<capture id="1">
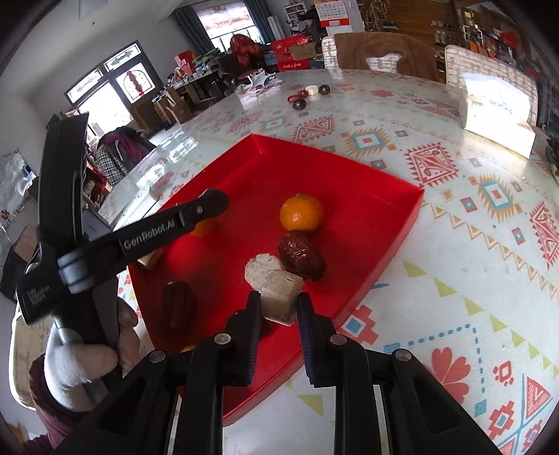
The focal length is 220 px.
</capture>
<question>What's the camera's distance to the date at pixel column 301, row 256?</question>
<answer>It's roughly 14.9 cm from the lens.</answer>
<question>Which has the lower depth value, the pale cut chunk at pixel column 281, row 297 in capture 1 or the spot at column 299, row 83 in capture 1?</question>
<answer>The pale cut chunk at pixel column 281, row 297 in capture 1, by the look of it.</answer>
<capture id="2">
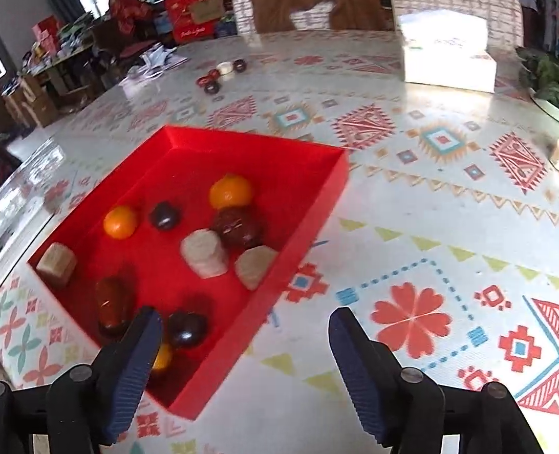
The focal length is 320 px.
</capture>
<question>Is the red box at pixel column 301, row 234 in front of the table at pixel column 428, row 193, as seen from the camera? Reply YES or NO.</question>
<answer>YES</answer>
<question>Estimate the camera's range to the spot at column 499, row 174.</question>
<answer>The depth is 25.1 cm.</answer>
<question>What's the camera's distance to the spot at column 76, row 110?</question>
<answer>I'd say 304.9 cm.</answer>
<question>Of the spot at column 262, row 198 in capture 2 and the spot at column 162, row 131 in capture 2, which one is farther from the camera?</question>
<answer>My answer is the spot at column 162, row 131 in capture 2.</answer>
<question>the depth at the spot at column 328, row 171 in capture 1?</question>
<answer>I'd estimate 21.8 cm.</answer>
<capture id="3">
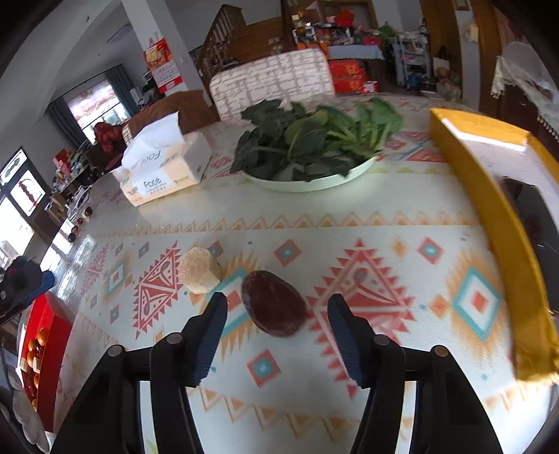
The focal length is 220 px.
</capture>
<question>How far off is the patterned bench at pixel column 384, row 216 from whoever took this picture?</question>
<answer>The patterned bench at pixel column 384, row 216 sits about 16.2 cm away.</answer>
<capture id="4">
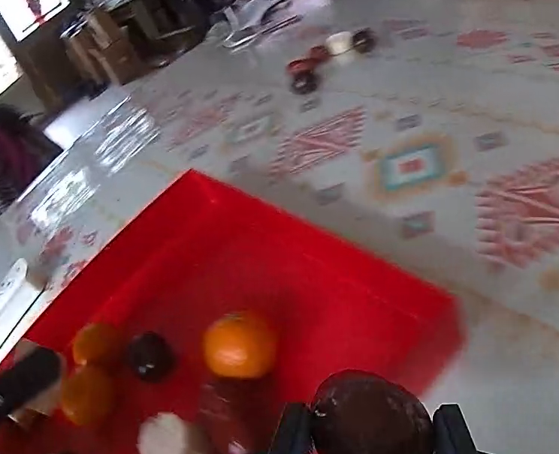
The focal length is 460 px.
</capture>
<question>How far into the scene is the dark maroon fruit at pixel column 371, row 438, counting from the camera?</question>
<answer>Around 10.5 cm.</answer>
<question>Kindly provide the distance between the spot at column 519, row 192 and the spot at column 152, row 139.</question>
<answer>Just about 41.9 cm.</answer>
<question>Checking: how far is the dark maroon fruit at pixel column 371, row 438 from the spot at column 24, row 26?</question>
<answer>The distance is about 550.1 cm.</answer>
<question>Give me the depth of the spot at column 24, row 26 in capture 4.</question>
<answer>Looks like 417.3 cm.</answer>
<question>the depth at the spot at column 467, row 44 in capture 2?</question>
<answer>Looks like 33.2 cm.</answer>
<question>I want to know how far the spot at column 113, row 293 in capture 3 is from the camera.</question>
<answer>Maybe 20.2 cm.</answer>
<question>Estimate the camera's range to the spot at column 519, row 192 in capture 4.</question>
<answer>23.9 cm or so.</answer>
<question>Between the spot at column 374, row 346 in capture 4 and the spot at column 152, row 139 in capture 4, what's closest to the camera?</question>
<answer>The spot at column 374, row 346 in capture 4 is nearer.</answer>
